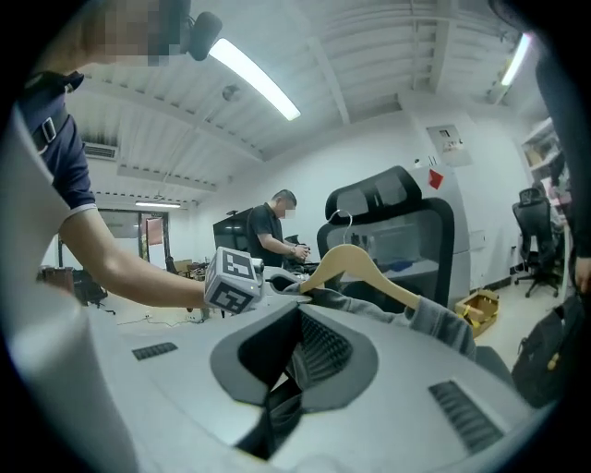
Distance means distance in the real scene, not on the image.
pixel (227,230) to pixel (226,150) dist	4.9 ft.
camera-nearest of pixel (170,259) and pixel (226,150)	Pixel (226,150).
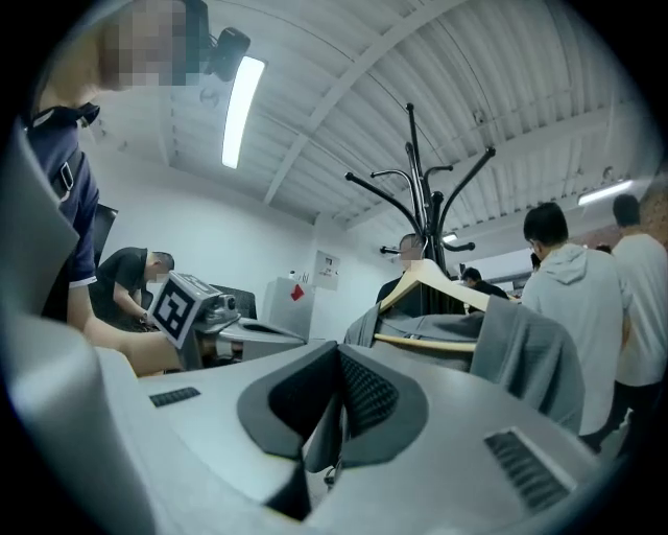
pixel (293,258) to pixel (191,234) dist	4.9 ft.
